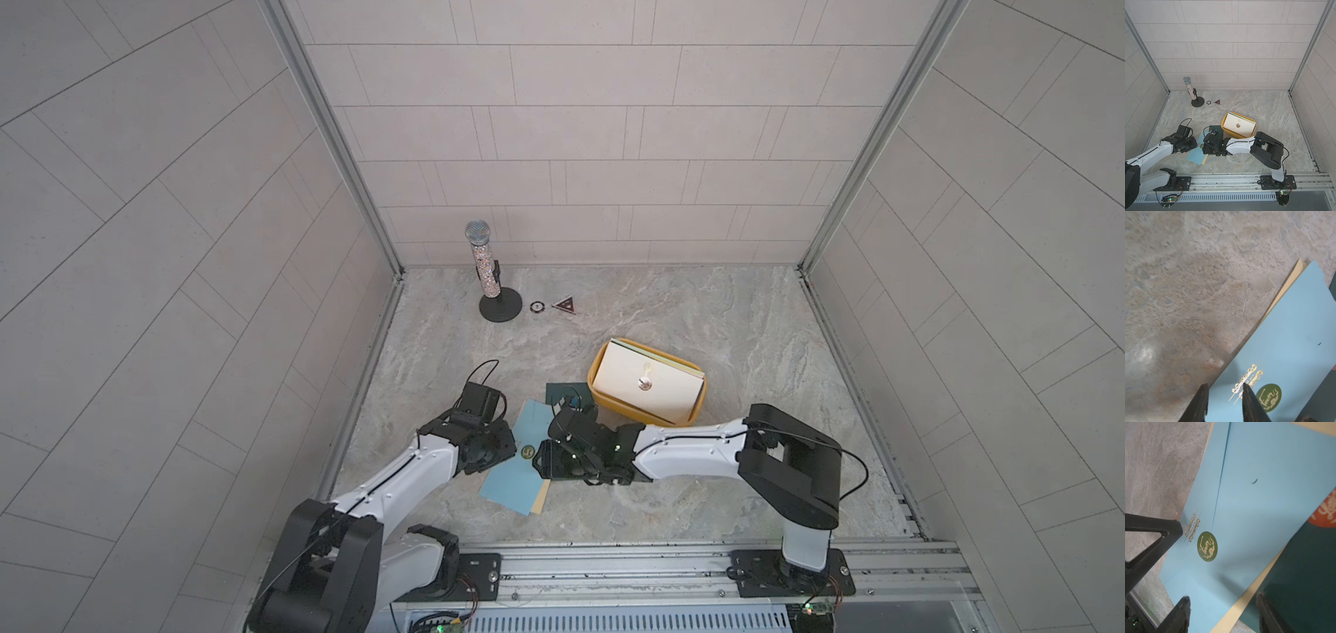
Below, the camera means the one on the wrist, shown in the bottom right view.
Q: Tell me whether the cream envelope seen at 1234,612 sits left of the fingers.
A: No
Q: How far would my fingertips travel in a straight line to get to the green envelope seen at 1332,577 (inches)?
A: 3.1 in
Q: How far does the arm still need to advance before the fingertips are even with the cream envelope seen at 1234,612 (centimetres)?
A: 1.3 cm
